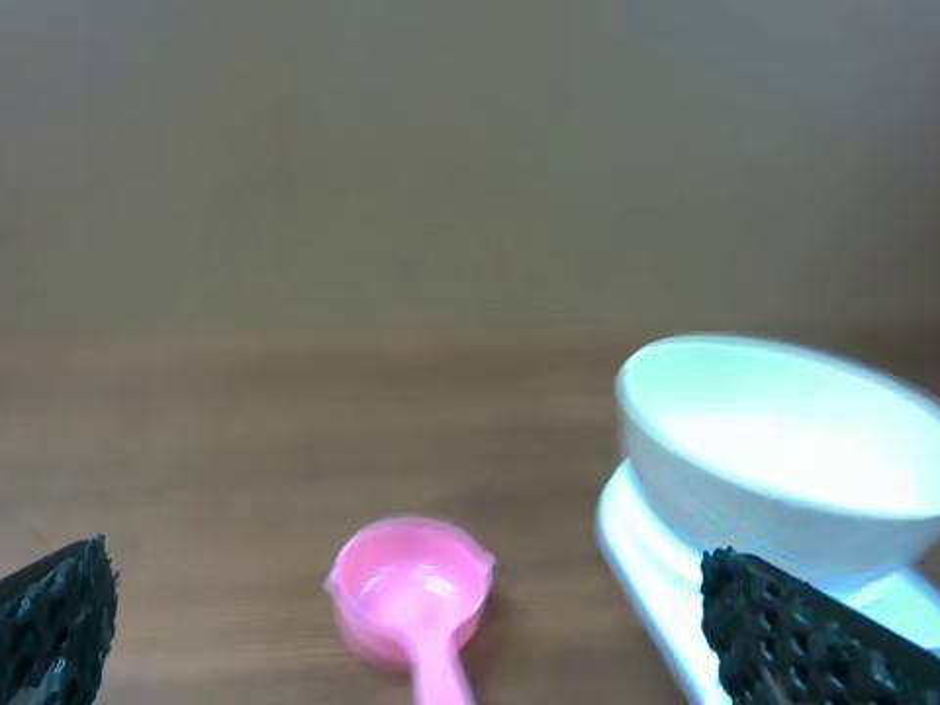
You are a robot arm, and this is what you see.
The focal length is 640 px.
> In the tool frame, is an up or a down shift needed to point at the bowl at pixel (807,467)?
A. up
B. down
B. down
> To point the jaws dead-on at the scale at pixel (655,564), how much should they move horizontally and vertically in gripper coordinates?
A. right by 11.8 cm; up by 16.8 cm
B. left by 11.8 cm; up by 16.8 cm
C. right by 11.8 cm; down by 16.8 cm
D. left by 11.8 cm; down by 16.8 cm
C. right by 11.8 cm; down by 16.8 cm
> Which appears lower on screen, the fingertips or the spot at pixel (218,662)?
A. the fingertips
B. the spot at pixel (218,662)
B. the spot at pixel (218,662)
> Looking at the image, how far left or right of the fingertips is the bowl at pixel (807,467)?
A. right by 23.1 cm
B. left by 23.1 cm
A. right by 23.1 cm
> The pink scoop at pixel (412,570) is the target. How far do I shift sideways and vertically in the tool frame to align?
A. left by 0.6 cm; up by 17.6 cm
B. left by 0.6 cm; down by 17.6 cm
B. left by 0.6 cm; down by 17.6 cm
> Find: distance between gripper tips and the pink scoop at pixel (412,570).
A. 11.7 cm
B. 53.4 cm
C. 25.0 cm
C. 25.0 cm
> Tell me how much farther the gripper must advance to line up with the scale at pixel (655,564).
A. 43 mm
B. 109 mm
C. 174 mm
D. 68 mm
C. 174 mm
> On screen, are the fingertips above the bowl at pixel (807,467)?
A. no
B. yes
A. no
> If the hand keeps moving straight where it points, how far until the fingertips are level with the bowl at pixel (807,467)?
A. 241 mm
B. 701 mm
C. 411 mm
A. 241 mm
